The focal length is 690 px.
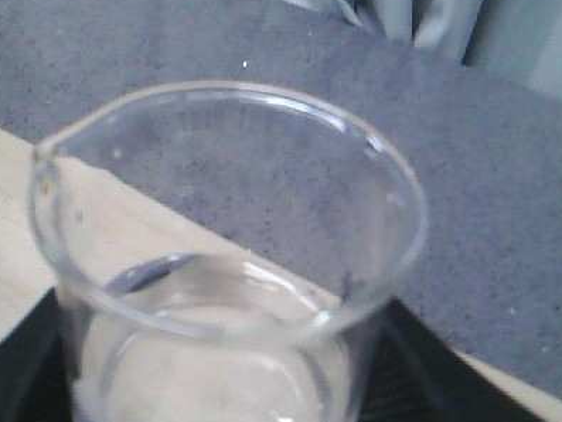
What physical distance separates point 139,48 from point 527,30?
0.966 ft

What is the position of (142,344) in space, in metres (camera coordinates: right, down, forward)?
(-0.018, 0.017, 0.091)

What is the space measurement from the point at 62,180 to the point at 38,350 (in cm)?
2.4

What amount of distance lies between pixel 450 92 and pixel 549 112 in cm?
7.0

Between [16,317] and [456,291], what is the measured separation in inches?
7.73

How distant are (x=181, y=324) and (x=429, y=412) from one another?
30mm

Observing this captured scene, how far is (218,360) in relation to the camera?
100mm

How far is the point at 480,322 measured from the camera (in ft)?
1.056

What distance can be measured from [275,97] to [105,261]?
111 mm

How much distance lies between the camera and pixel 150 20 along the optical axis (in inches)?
20.04

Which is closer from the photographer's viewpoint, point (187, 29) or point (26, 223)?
point (26, 223)

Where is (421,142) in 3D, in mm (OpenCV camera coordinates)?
(87, -43, 440)

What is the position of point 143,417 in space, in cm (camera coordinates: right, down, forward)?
(-2.0, 2.9, 10.2)

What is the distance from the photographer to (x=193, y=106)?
0.127 m

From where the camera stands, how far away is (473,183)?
1.357 ft

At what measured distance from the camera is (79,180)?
0.104 m

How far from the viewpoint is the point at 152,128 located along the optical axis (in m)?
0.114

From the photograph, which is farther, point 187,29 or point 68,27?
point 187,29

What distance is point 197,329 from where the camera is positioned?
0.086 m

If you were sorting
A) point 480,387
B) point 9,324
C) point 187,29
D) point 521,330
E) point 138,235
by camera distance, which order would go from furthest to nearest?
point 187,29
point 521,330
point 9,324
point 138,235
point 480,387

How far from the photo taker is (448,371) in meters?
0.089

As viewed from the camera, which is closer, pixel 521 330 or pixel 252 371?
pixel 252 371

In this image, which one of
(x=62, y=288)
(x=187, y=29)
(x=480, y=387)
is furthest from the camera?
(x=187, y=29)
